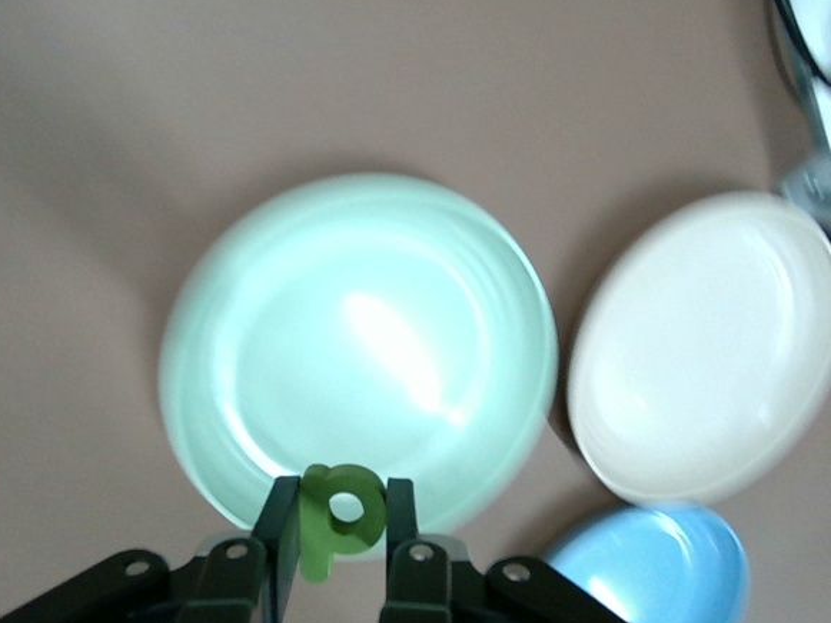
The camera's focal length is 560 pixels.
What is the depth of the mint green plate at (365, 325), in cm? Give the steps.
Actual size ≈ 20.4 cm
Edge pixels: (164, 345), (557, 357)
Apparent size = √((557 - 164)² + (357 - 345)²) = 393 px
Distance = focal length · actual size / apparent size = 560 · 20.4 / 393 = 29.1 cm
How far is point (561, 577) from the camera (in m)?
0.109
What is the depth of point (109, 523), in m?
0.285
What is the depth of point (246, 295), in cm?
26.2
